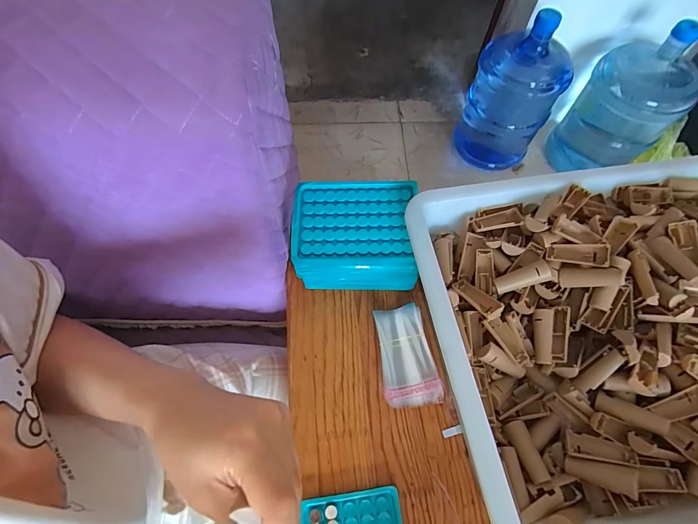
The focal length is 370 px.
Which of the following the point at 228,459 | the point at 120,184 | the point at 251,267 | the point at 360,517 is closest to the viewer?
the point at 228,459

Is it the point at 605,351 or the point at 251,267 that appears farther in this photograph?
the point at 251,267

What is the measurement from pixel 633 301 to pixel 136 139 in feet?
1.45

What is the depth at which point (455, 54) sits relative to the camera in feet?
5.15

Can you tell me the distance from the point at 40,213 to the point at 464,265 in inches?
15.87

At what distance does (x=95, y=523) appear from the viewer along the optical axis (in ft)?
0.81

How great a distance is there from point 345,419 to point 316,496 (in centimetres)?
7.5

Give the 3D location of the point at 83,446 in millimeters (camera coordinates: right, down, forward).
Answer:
(-220, 152, 306)

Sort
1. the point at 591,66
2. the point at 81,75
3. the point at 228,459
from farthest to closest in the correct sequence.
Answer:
the point at 591,66 → the point at 81,75 → the point at 228,459

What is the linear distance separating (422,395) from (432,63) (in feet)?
4.87

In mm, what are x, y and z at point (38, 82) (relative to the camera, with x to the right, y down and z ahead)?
(-225, -131, 268)

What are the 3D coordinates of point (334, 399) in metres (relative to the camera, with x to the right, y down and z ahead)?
(-0.016, 0.150, 0.401)

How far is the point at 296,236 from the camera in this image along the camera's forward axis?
1.255ft

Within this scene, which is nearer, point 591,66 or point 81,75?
point 81,75

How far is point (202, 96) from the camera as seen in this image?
27.6cm

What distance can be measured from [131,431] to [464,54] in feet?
5.70

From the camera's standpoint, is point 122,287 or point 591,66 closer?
point 122,287

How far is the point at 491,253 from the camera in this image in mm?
372

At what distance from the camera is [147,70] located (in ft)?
0.91

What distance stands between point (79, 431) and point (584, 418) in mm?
432

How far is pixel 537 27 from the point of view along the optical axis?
94.9cm

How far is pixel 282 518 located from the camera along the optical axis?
17.1 cm

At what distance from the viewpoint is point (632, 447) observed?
0.30 m
